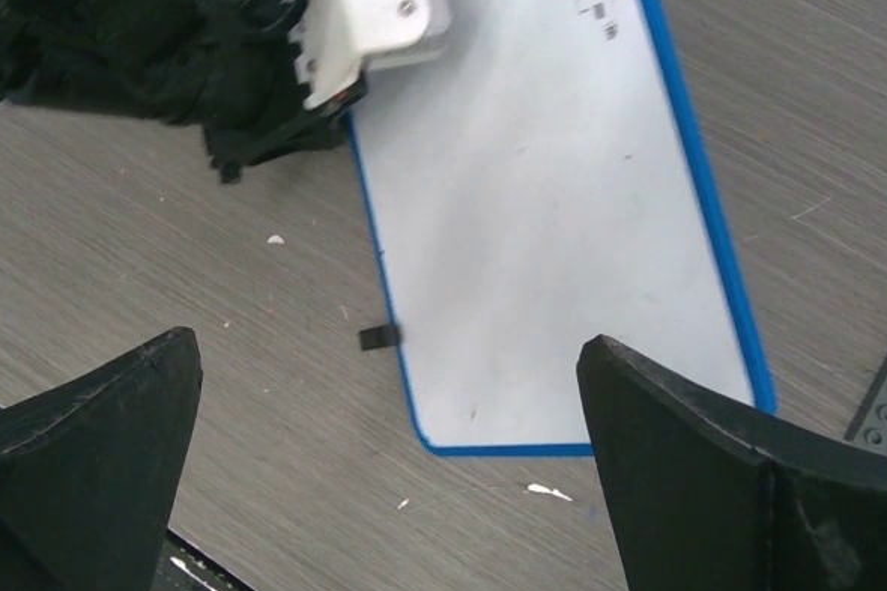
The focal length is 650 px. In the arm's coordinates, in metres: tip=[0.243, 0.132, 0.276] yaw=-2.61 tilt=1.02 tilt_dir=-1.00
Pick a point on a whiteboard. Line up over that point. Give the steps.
Whiteboard: at (552, 239)
Spot straight below the gripper: (422, 360)
Error right in the picture ≈ 0.060 m
Error up in the picture ≈ 0.048 m
Picture right, in the arm's axes = (cos(yaw), sin(yaw)) = (cos(-2.61), sin(-2.61)) = (-0.862, -0.507)
Picture up, in the arm's axes = (-sin(yaw), cos(yaw)) = (0.507, -0.862)
Move = error right × picture right + error up × picture up = 0.060 × (-0.862, -0.507) + 0.048 × (0.507, -0.862) = (-0.027, -0.072) m
New position = tip + move = (0.243, 0.132) + (-0.027, -0.072) = (0.216, 0.060) m
Distance to move = √((-0.027)² + (-0.072)²) = 0.077 m
Lined up before the move (within 0.02 m)? 0.077 ≥ 0.02, so no
